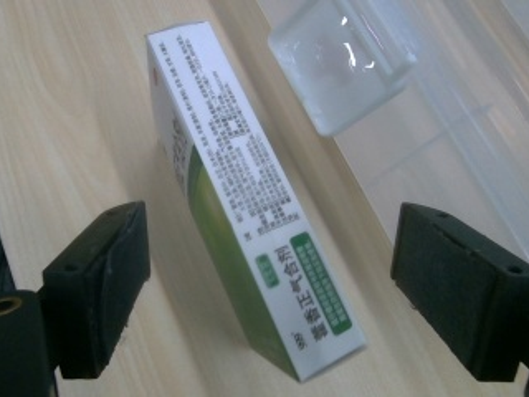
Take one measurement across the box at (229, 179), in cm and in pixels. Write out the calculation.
Actual size ~ 13.6 cm
Edge pixels: (159, 32), (320, 369)
Apparent size = sqrt((320 - 159)**2 + (369 - 32)**2) = 373 px
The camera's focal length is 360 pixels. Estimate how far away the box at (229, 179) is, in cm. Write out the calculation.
Distance from the camera = focal length * actual size / apparent size = 360 * 13.6 / 373 = 13.1 cm
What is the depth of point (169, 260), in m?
0.211
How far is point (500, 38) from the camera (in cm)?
30.4
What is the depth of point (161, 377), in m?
0.193
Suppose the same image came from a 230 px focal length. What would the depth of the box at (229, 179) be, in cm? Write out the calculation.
Distance from the camera = focal length * actual size / apparent size = 230 * 13.6 / 373 = 8.4 cm
